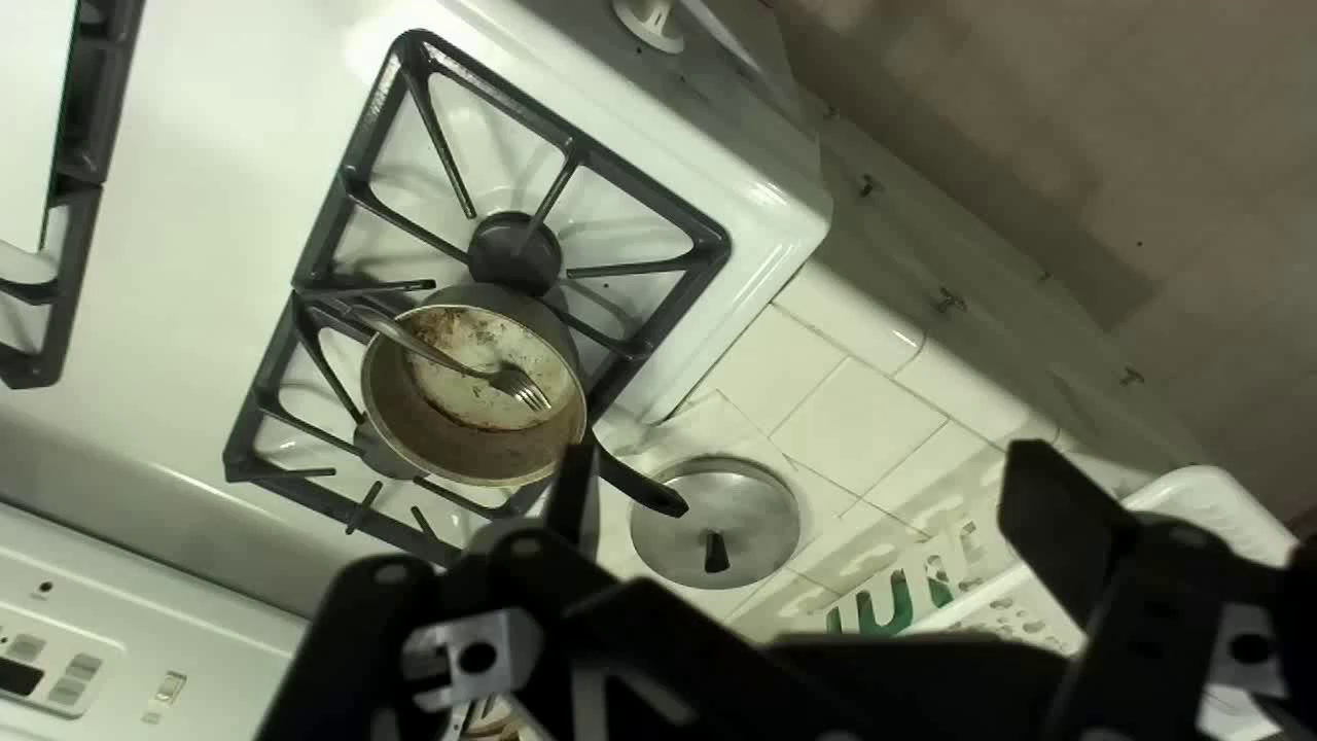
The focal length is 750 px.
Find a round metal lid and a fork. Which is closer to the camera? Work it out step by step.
Round metal lid: pixel (720, 547), depth ≈ 67.0 cm
Fork: pixel (509, 379), depth ≈ 58.7 cm
Comparison: 58.7 < 67.0
Answer: fork
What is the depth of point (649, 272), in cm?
54.0
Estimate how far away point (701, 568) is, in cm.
70.6
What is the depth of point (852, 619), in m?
0.717
